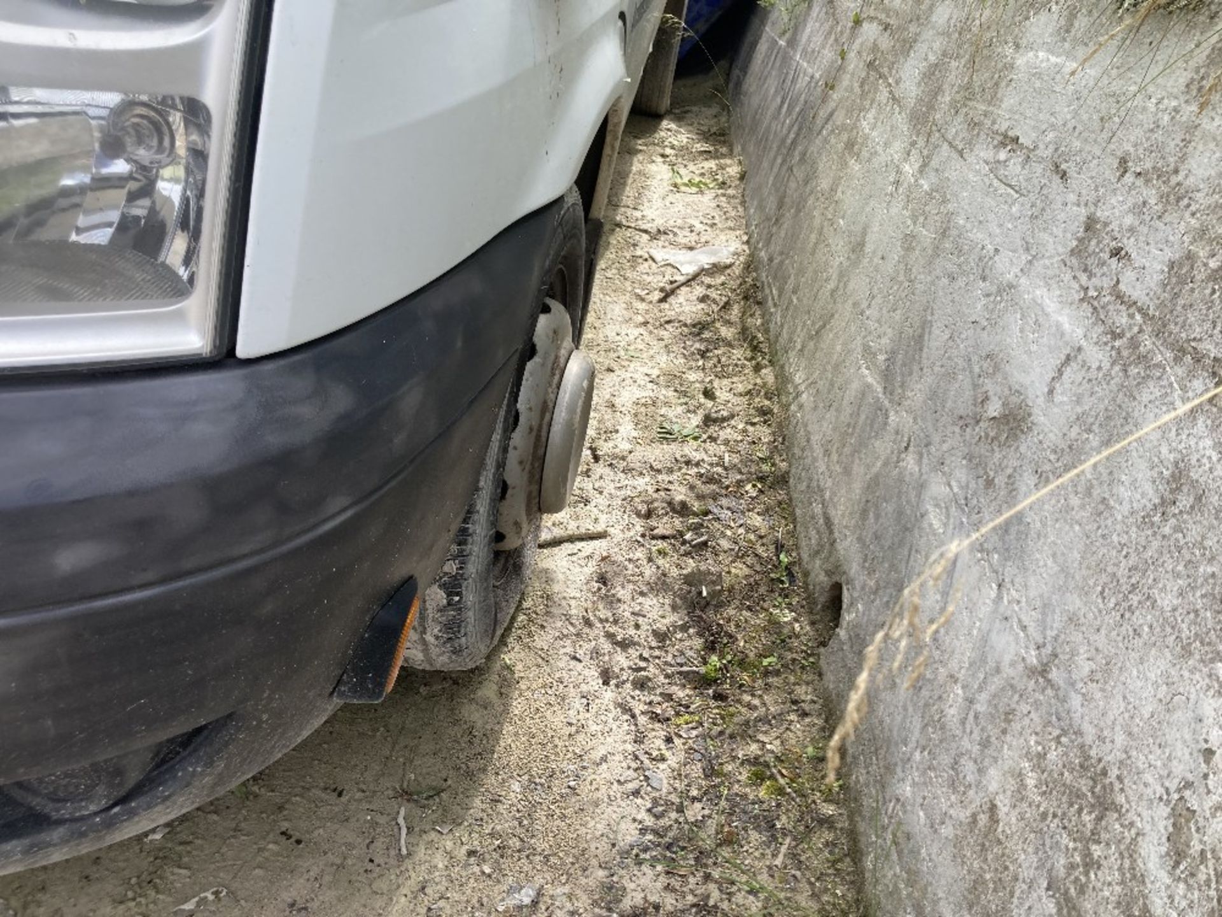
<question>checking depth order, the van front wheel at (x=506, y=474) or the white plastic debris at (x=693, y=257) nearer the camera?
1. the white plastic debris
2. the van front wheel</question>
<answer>2</answer>
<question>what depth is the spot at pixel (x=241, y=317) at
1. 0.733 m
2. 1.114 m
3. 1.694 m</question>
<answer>2</answer>
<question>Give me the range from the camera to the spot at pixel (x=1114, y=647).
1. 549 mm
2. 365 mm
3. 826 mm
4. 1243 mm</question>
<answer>4</answer>
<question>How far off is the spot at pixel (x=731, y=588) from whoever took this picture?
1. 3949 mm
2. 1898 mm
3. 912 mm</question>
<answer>2</answer>
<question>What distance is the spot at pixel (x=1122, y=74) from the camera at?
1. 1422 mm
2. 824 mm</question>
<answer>1</answer>
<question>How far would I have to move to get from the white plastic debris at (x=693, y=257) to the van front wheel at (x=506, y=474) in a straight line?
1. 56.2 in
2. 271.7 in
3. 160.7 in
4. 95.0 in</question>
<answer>1</answer>
